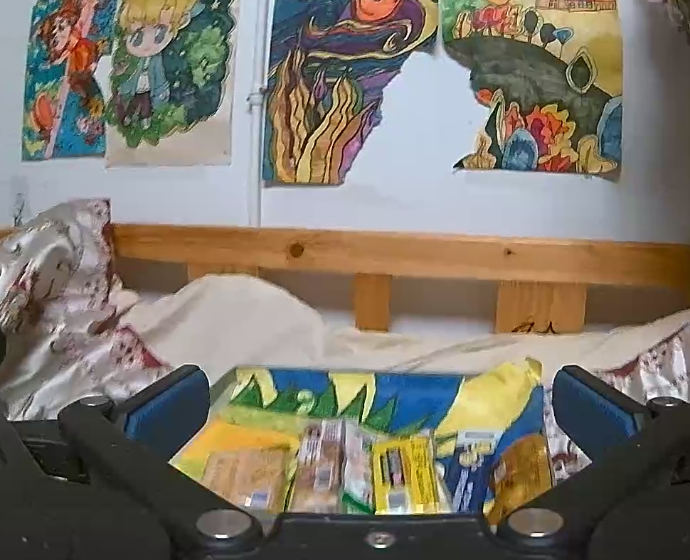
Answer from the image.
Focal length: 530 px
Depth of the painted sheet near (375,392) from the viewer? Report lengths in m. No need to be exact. 0.59 metres.
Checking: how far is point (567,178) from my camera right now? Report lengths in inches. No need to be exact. 27 inches.
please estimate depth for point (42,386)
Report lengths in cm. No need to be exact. 53 centimetres.
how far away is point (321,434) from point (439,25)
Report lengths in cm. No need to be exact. 57 centimetres.
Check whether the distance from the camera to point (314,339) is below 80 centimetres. Yes.
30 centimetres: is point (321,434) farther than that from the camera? Yes.
